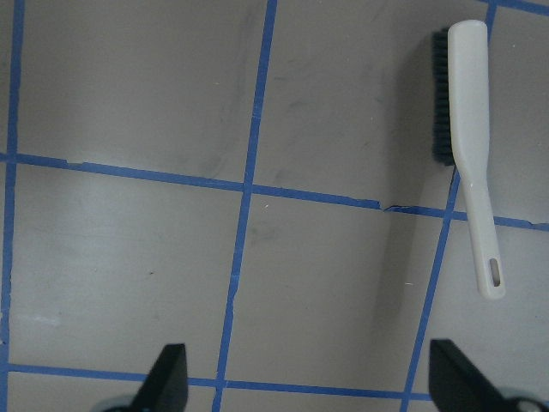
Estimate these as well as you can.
Do you know how far the fingertips are from the handle seen at (x=491, y=282)? No need to be exact. Answer: Approximately 306 mm
